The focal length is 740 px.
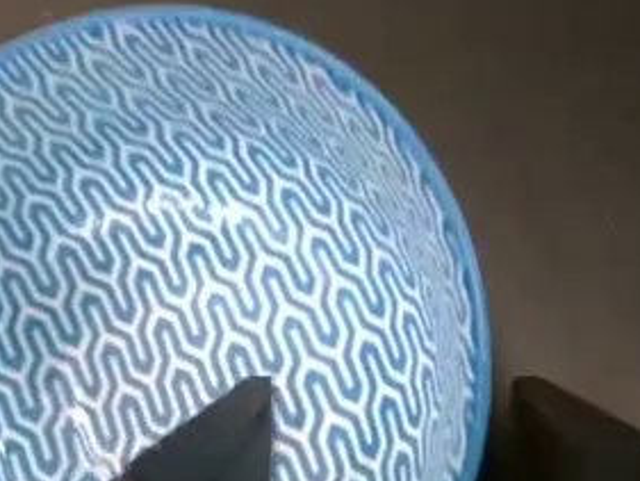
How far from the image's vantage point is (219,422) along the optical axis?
0.085m

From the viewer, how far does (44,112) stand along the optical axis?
12.8 centimetres

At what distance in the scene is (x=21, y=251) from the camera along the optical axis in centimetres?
12.9

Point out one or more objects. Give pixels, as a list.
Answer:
- small light blue bowl (128, 281)

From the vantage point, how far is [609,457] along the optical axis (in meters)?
0.074

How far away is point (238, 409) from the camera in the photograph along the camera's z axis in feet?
0.297

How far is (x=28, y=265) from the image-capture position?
0.129 meters
